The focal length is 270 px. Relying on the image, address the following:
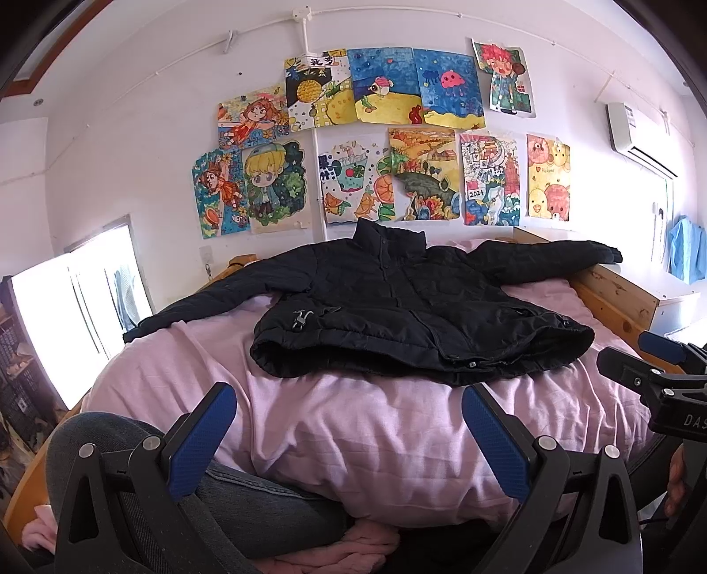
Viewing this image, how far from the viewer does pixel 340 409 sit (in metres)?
0.254

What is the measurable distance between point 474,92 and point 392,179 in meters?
0.527

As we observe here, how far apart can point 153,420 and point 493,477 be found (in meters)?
0.364

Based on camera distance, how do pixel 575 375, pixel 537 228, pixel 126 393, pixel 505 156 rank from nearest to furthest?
pixel 126 393 → pixel 575 375 → pixel 505 156 → pixel 537 228

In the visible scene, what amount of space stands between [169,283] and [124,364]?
3.711 feet

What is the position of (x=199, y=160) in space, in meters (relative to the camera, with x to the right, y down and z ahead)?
(-0.637, -0.630, 0.903)

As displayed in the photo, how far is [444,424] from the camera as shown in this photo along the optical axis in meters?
0.240

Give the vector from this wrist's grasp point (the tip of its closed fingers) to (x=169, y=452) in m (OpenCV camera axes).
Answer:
(-0.053, 0.008, -0.071)

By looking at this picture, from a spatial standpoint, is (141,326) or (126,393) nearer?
(126,393)

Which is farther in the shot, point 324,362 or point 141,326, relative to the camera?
point 141,326

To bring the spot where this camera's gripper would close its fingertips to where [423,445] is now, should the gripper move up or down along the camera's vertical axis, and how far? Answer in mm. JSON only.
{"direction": "down", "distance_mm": 92}

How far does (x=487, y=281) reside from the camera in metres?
0.639

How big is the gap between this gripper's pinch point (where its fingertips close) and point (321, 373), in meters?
0.165

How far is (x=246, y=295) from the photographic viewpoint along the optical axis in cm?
52.5

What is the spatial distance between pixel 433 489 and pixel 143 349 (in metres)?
0.390

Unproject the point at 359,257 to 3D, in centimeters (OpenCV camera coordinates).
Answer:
(3.0, -14.7, 78.2)

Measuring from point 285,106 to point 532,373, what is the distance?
1.102 m

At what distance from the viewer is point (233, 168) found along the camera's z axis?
36.33 inches

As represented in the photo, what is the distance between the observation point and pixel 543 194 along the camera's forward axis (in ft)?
2.836

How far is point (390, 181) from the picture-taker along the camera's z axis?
3.024ft

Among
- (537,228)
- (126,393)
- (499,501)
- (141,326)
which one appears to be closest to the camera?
(499,501)

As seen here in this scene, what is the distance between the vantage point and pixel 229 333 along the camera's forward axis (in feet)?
1.212

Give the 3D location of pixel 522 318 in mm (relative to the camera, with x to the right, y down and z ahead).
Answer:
(270, 16, 362)

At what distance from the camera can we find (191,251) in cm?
109.6

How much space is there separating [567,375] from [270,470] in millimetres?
400

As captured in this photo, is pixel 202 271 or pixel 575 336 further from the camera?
pixel 202 271

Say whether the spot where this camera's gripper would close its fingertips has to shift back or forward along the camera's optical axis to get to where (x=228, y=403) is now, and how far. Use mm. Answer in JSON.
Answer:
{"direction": "back", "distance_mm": 28}
